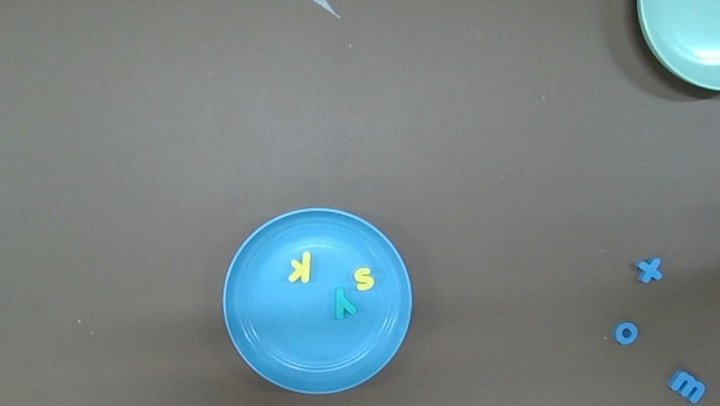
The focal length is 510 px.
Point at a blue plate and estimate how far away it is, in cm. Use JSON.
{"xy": [317, 290], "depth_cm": 54.5}
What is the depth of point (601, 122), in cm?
54.0
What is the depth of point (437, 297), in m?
0.554
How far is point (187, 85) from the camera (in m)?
0.528
